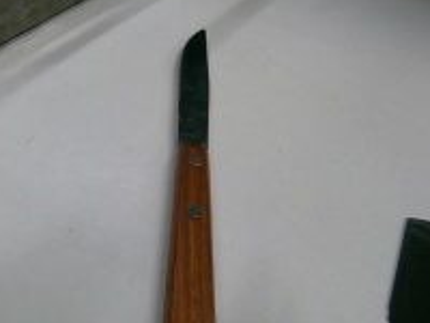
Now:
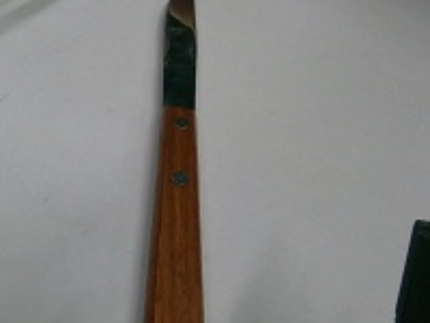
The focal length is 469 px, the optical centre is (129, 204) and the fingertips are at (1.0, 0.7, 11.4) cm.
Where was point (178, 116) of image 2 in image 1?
[192, 154]
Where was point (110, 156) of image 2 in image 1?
[129, 191]
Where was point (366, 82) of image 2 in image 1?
[371, 121]
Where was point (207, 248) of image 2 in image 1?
[219, 277]
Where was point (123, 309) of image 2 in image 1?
out of view
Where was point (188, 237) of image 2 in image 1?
[201, 266]
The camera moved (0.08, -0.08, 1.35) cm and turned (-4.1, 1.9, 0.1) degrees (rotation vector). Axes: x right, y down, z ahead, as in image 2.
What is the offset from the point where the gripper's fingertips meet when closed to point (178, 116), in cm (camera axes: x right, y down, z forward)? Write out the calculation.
Match in image 1: (192, 154)
Lens distortion: small
With the camera's turn undone = (192, 154) rotated by (4.1, -1.9, -0.1) degrees = (177, 120)
Disparity in y = 120 - 116 = 4 px, too small to triangulate
Estimated depth ~ 17.4 cm
Right of the camera = (x - centre x) * depth / focal length = (178 - 129) * 17.4 / 469 = 1.8 cm
Down from the camera = (y - centre y) * depth / focal length = (116 - 204) * 17.4 / 469 = -3.3 cm
Offset = (right, down, depth) - fingertips = (1.8, -3.3, 17.4) - (1.0, 0.7, 11.4) = (0.8, -4.0, 6.0) cm
Is that point where the fingertips would close? no
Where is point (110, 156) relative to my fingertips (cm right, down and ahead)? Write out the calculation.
Match in image 1: (129, 191)
Lens distortion: small
With the camera's turn undone = (129, 191) rotated by (4.1, -1.9, -0.1) degrees = (113, 157)
Disparity in x = 113 - 110 = 3 px, too small to triangulate
Estimated depth ~ 17.0 cm
Right of the camera = (x - centre x) * depth / focal length = (110 - 129) * 17.0 / 469 = -0.7 cm
Down from the camera = (y - centre y) * depth / focal length = (156 - 204) * 17.0 / 469 = -1.7 cm
Offset = (right, down, depth) - fingertips = (-0.7, -1.7, 17.0) - (1.0, 0.7, 11.4) = (-1.7, -2.4, 5.6) cm
Is that point where the fingertips would close? no
